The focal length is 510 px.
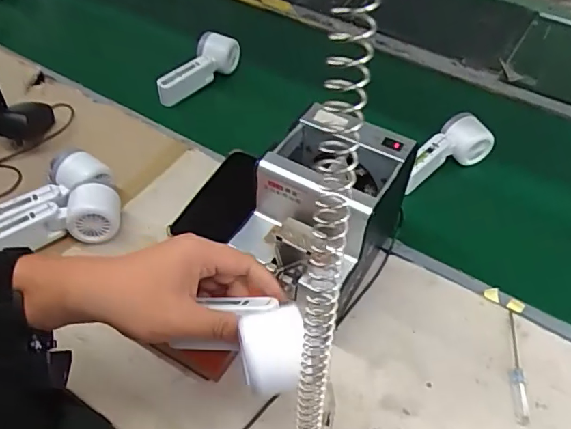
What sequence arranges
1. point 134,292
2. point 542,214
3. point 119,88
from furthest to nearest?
point 119,88 → point 542,214 → point 134,292

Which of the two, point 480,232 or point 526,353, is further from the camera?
point 480,232

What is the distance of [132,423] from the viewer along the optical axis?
1.511ft

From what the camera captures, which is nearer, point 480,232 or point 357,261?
point 357,261

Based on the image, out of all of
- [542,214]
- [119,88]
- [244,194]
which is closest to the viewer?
[244,194]

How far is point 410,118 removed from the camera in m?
0.981

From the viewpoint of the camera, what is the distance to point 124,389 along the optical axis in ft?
1.585

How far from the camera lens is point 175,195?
68.1 cm

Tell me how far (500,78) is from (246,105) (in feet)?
1.533

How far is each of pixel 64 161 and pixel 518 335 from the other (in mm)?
581

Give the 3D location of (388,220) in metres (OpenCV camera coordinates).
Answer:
(0.123, 0.008, 0.610)

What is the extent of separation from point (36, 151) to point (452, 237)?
0.668 meters

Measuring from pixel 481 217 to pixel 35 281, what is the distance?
68.3 centimetres

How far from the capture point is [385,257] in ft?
1.974

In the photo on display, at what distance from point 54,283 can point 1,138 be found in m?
0.470

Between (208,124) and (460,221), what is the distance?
1.658 ft

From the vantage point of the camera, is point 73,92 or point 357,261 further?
point 73,92

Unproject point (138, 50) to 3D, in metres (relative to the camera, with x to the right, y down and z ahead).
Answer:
(-0.363, -0.405, 1.257)

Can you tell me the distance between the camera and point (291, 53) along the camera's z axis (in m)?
1.252

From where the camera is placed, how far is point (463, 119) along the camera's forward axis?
0.740 metres

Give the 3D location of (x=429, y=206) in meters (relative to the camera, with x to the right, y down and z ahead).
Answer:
(0.240, -0.013, 0.844)

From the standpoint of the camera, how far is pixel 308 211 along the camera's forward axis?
1.628 ft

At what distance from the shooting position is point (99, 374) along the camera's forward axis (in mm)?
492
